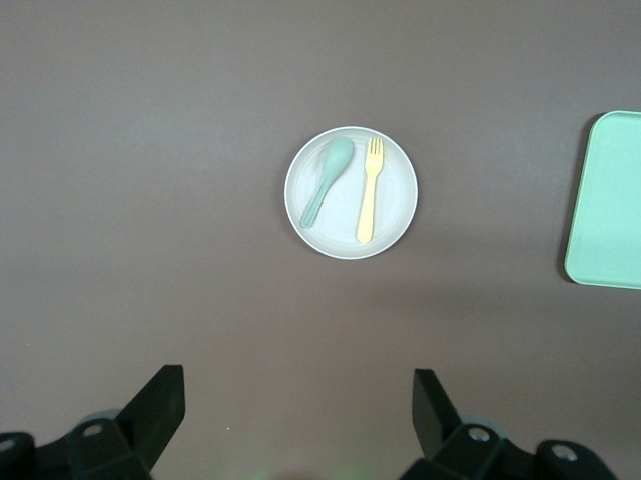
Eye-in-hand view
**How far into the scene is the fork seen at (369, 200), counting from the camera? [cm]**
59.6

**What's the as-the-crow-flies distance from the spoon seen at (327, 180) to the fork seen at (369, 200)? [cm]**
7.1

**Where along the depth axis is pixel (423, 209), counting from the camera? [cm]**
60.6

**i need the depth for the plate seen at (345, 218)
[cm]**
60.9

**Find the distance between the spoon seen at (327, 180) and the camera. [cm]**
58.7

